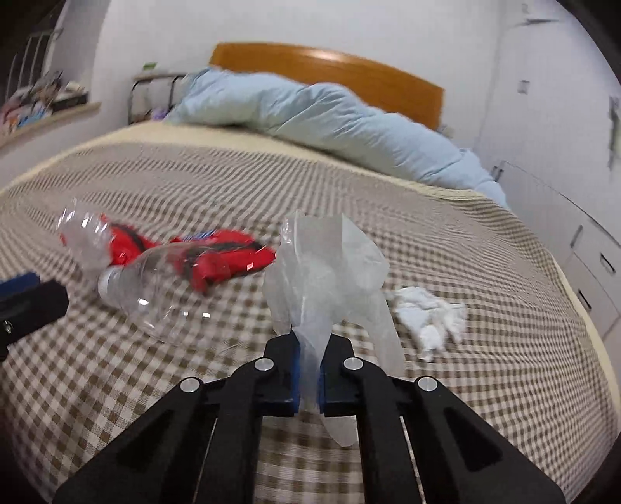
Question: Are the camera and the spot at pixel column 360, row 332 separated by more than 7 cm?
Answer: yes

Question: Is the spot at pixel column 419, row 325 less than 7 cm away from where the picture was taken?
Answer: no

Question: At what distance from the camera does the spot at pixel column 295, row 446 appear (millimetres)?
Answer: 94 mm

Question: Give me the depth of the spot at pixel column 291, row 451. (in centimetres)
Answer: 9.1 cm

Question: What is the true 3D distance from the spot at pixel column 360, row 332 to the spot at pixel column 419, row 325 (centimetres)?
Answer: 5.4 cm

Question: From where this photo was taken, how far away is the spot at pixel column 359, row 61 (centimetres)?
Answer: 121.8 cm

